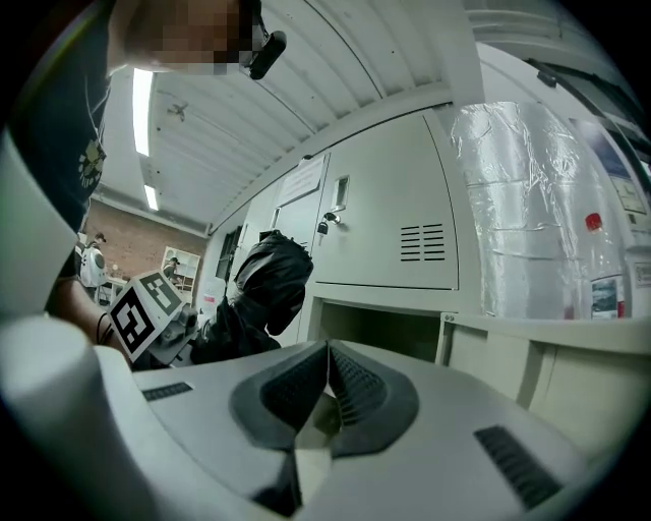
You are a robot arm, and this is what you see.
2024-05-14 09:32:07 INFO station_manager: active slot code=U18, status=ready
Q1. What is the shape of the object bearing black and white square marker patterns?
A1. The object has the shape of a cube.

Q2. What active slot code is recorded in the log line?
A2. The recorded active slot code is U18.

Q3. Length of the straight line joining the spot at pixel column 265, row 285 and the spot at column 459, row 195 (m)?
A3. Approximately 0.310 m.

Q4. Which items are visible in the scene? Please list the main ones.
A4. Lockers, keys, bottle, plastic-wrapped bundle, black bundle, marker block, person, ceiling lights

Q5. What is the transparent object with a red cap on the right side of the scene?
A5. A plastic bottle

